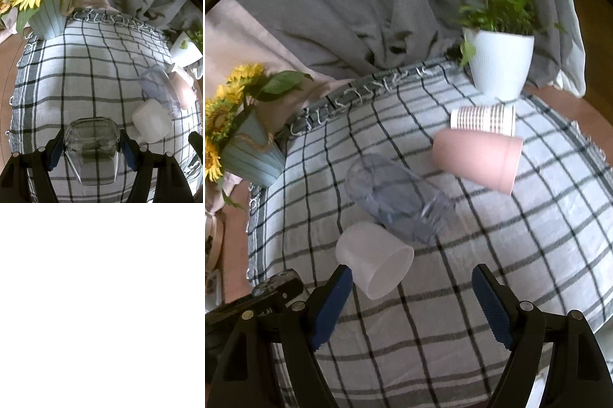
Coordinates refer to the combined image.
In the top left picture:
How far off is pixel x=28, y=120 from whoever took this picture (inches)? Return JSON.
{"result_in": 5.7}
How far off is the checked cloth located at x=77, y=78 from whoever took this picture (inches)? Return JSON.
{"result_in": 7.6}
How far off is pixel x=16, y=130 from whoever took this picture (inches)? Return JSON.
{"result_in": 5.2}
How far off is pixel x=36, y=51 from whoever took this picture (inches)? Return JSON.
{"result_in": 7.6}
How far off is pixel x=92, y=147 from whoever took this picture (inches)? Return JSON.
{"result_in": 3.2}
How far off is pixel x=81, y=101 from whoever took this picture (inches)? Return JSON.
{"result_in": 7.1}
